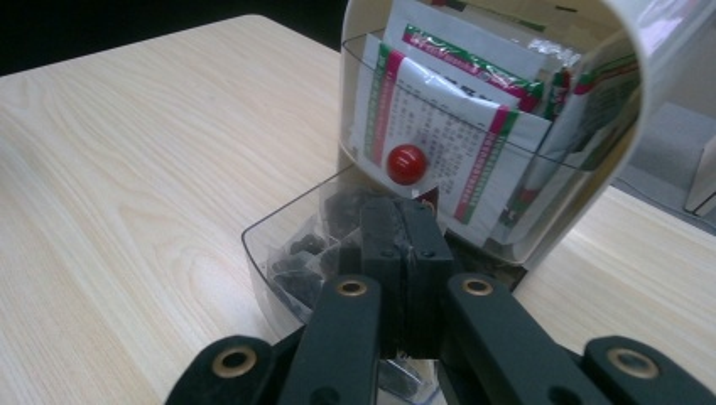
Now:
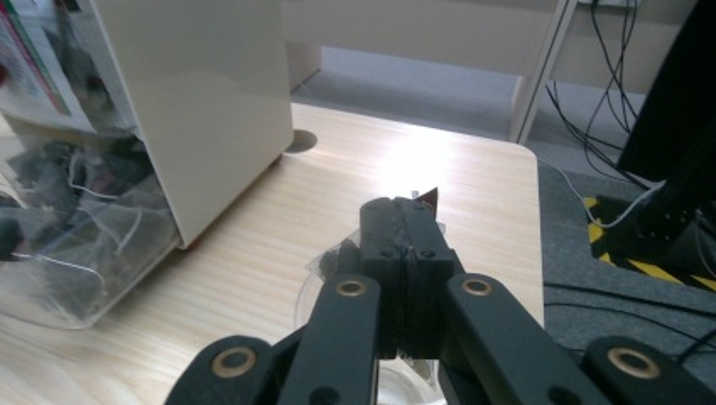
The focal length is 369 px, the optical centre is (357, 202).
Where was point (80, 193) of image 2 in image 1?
hidden
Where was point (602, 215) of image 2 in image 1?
out of view
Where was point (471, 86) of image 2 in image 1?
[652, 118]
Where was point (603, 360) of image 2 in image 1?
on the gripper
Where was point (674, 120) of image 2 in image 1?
out of view
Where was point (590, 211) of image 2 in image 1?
out of view
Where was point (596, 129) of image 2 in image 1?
out of view
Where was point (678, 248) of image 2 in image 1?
out of view
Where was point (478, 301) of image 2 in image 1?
on the gripper
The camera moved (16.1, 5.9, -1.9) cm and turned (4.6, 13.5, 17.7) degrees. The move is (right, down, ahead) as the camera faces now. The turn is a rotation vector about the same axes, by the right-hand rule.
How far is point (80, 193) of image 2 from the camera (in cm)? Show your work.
In image 1: hidden, so can't triangulate
Estimated depth ≈ 23.2 cm
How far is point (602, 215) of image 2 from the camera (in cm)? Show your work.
In image 1: out of view, so can't triangulate
Estimated depth ≈ 127.7 cm
